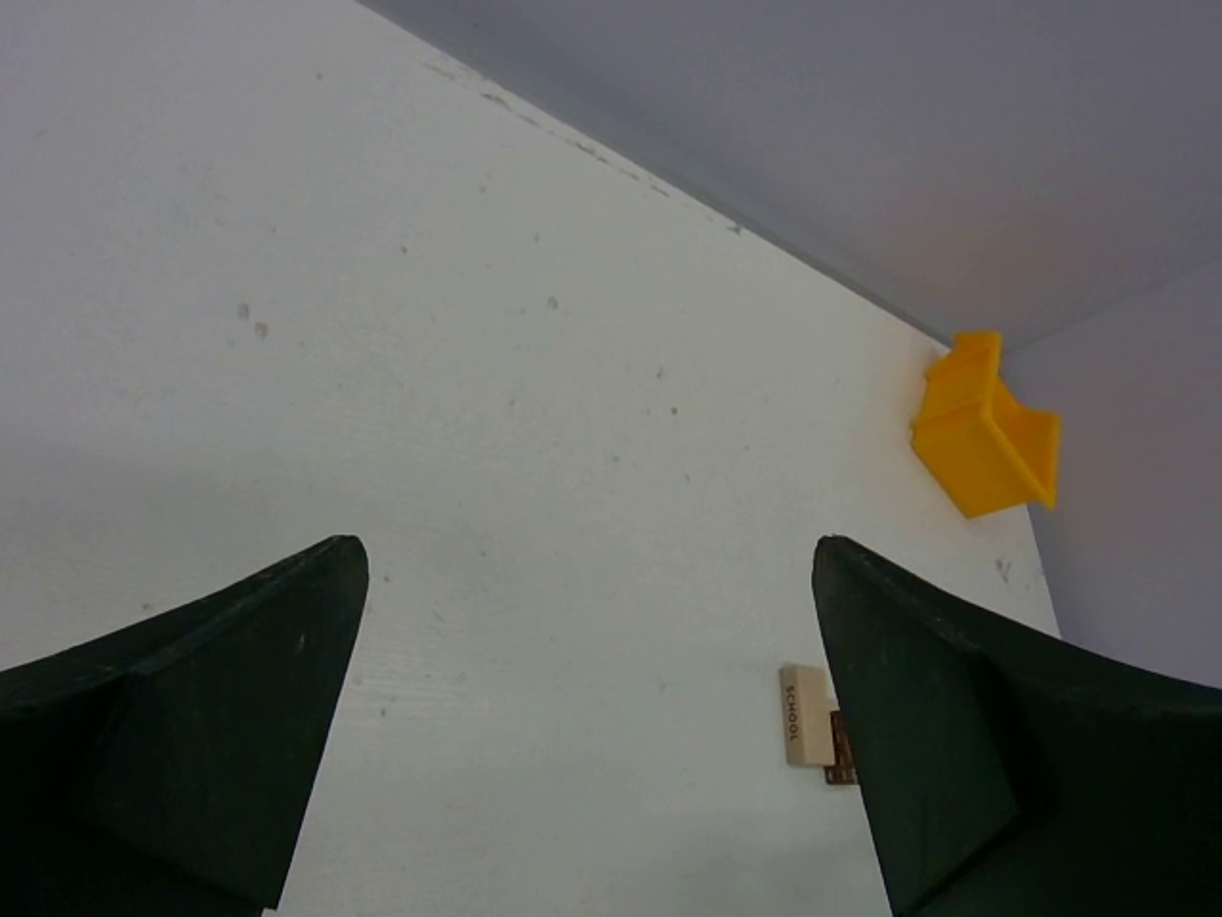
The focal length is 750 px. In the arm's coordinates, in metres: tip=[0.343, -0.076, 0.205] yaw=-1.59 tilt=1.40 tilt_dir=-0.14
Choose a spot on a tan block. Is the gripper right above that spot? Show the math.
Tan block: at (802, 719)
Going straight down, the gripper lands at: (285, 730)
Offset right in the image: about 0.301 m
Offset up in the image: about 0.038 m
Image right, in the arm's axes = (cos(yaw), sin(yaw)) = (cos(-1.59), sin(-1.59)) = (-0.019, -1.000)
Image up, in the arm's axes = (-sin(yaw), cos(yaw)) = (1.000, -0.019)
Move = offset right * image right + offset up * image up = 0.301 * (-0.019, -1.000) + 0.038 * (1.000, -0.019) = (0.032, -0.302) m
Goal = tip + move = (0.343, -0.076) + (0.032, -0.302) = (0.375, -0.378) m
Length of the move = sqrt(0.032^2 + (-0.302)^2) = 0.304 m
Lined up (within 0.02 m)? 0.304 >= 0.02, so no
